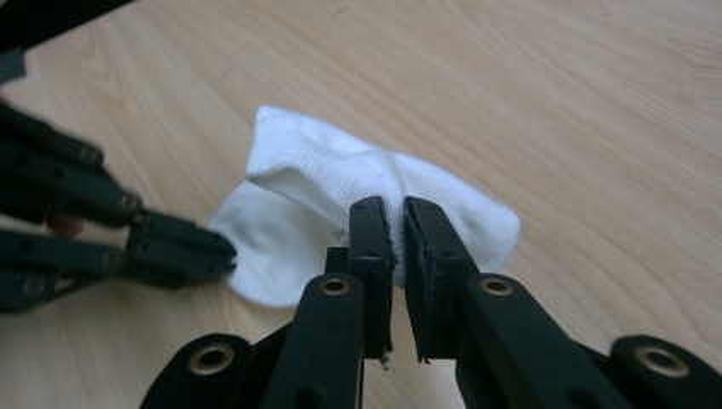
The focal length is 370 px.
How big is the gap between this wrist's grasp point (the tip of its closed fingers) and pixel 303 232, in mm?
60

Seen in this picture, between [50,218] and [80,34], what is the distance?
26.0 cm

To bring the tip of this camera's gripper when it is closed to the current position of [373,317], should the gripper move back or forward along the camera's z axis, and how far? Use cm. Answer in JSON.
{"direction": "back", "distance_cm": 3.5}

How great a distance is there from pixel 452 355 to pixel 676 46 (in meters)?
0.256

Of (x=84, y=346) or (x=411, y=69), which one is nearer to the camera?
(x=84, y=346)

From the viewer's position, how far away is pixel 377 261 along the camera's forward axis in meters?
0.076

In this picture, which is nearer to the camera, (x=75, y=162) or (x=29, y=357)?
(x=75, y=162)

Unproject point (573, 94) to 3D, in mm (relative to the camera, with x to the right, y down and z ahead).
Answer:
(121, -62, 209)

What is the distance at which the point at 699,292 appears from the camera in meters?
0.144

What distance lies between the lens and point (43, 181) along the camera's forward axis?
0.410ft

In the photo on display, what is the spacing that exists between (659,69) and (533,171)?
110 millimetres

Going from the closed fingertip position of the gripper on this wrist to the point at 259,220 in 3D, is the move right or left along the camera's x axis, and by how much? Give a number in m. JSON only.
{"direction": "left", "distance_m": 0.055}

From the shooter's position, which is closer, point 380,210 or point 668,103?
point 380,210

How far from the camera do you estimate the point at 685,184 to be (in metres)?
0.170

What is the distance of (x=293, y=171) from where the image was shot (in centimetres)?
11.0

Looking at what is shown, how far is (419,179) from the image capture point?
4.38 inches

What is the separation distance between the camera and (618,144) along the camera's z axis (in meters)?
0.187

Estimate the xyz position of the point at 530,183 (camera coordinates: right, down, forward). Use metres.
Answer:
(0.083, -0.010, 0.181)

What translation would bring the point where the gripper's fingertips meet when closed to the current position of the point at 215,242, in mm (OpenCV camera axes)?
(-72, 10, 48)

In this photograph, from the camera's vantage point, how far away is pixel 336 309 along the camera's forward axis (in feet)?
0.207

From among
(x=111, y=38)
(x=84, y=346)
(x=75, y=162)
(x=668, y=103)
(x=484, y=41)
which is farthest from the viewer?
(x=111, y=38)

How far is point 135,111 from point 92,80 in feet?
0.207

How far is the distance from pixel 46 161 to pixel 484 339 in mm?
151

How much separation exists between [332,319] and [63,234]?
148 mm

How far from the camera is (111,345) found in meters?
0.161

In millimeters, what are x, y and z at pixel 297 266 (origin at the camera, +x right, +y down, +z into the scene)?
(-28, 27, 161)

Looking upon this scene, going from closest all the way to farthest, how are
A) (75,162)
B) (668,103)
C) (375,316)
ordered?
(375,316), (75,162), (668,103)
